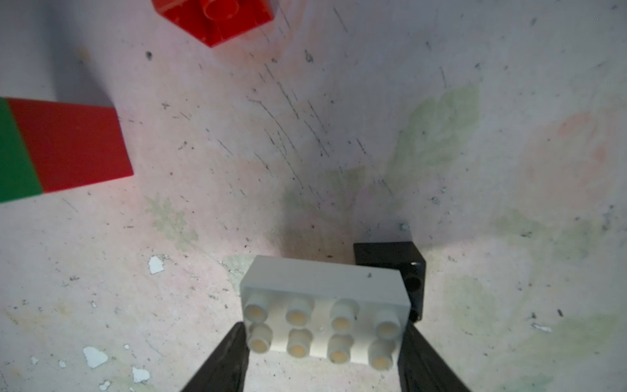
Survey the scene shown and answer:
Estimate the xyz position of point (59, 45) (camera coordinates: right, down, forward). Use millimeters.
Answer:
(-123, -70, 106)

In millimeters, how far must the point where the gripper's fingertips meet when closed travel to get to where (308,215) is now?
50

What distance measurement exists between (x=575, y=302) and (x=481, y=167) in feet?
0.301

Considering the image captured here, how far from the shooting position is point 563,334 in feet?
0.408

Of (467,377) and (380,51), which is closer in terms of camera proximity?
(380,51)

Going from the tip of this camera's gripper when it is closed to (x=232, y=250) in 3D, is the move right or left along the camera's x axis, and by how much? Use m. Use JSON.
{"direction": "left", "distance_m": 0.049}

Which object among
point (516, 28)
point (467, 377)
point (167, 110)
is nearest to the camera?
point (516, 28)

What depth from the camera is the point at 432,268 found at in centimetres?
12.0

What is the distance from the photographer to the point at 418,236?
116 mm

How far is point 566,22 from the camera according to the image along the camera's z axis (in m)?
0.087

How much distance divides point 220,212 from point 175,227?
0.030 m

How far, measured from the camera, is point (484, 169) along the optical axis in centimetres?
10.4

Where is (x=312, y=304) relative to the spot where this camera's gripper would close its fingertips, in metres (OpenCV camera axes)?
(-0.002, -0.017, -0.018)

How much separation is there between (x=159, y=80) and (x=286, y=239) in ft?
0.316

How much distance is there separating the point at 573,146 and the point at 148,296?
242mm

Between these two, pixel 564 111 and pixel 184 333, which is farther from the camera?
pixel 184 333

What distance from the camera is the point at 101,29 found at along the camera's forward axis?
0.337 feet

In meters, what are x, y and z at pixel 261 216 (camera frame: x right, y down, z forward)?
(-0.030, 0.007, 0.120)

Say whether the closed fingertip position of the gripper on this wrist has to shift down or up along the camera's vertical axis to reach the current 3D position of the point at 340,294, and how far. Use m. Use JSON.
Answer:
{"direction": "up", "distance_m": 0.021}

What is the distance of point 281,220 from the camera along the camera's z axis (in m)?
0.120

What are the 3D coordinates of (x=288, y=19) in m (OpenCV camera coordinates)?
(-0.012, -0.073, 0.095)

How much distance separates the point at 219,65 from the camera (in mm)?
102

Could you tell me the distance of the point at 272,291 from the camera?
7.7cm

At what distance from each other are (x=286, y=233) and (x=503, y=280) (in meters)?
0.120

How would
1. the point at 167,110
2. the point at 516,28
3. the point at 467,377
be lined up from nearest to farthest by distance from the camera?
the point at 516,28 → the point at 167,110 → the point at 467,377

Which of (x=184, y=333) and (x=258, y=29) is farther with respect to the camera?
(x=184, y=333)

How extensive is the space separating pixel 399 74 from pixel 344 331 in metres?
0.100
